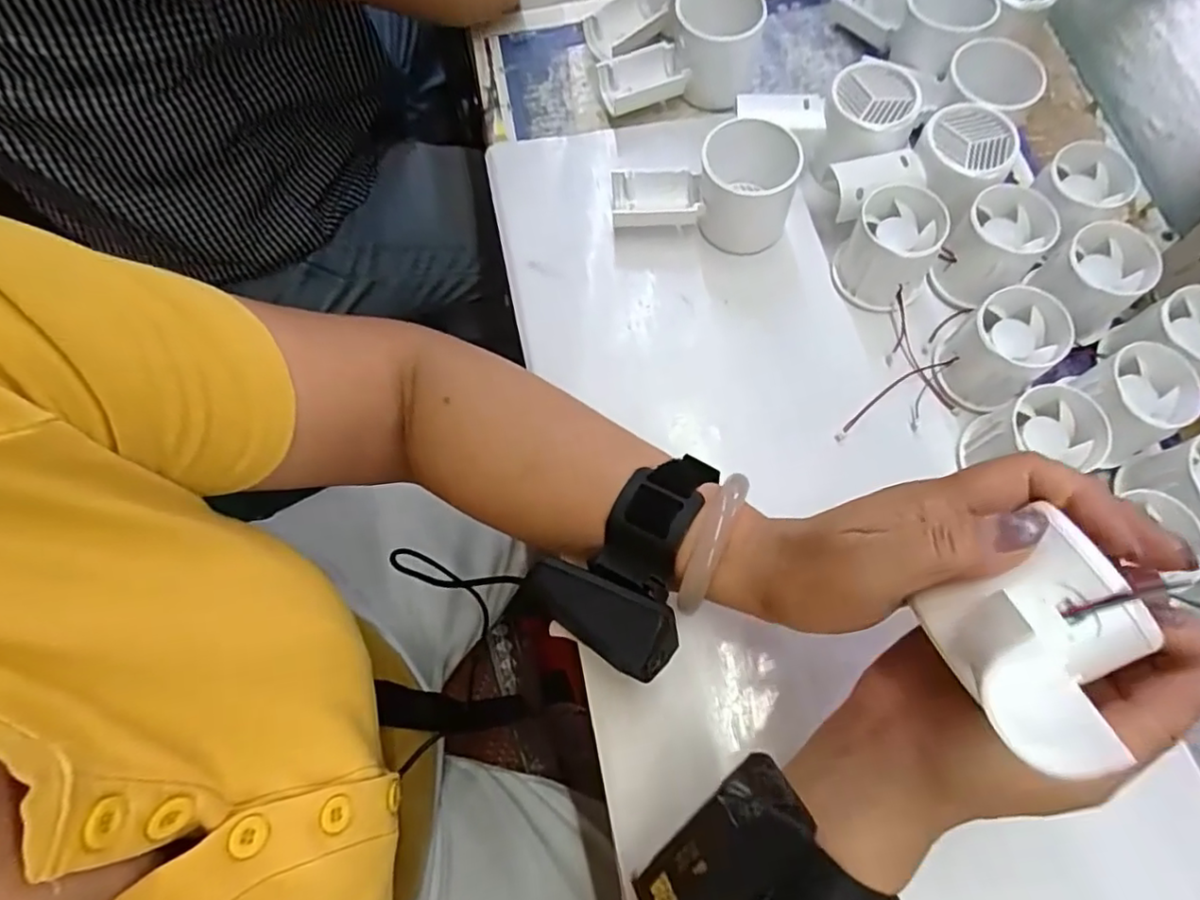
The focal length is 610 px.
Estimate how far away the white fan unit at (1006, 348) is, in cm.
35.2
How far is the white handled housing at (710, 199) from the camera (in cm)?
38.1
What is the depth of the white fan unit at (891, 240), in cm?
37.4
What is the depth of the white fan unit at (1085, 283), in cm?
36.6
